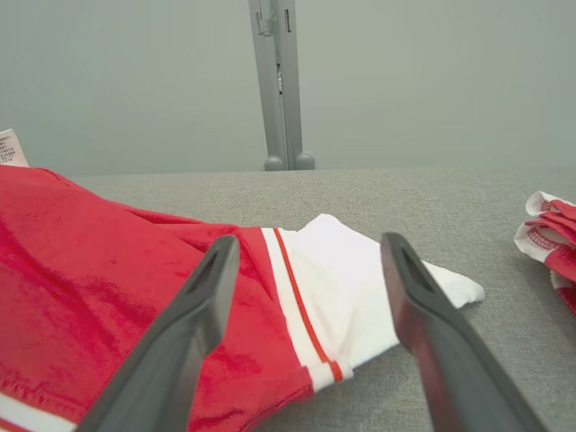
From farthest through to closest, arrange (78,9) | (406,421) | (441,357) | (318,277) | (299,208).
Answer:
(78,9), (299,208), (318,277), (406,421), (441,357)

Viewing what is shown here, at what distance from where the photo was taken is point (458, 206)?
12.11 inches

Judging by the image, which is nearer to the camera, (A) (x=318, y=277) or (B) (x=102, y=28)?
(A) (x=318, y=277)

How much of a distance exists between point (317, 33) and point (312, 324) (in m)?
0.45

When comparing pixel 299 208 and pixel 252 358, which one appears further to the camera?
pixel 299 208

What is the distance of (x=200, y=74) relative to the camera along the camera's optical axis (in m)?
0.55

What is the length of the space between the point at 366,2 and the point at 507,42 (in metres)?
0.22

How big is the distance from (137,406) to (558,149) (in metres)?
0.74

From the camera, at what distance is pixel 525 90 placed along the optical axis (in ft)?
1.79

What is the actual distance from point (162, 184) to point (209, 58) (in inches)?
9.91

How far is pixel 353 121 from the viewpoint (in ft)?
1.91

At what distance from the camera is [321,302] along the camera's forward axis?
0.694 ft

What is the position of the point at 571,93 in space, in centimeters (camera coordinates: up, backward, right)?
(19.3, -54.7, 44.5)

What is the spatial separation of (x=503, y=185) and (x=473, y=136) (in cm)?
29.5

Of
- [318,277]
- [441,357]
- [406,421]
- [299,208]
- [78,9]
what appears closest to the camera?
[441,357]

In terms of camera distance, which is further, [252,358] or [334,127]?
[334,127]

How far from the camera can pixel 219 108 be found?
57.5cm

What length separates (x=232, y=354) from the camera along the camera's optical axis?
0.590 feet

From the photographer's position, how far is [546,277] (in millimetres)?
231

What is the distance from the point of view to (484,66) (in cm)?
53.1

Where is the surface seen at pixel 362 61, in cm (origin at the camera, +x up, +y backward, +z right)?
(22.9, -53.3, 11.1)

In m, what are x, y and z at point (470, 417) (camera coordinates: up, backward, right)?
(-0.035, -0.061, 0.031)

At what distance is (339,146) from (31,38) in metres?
0.49
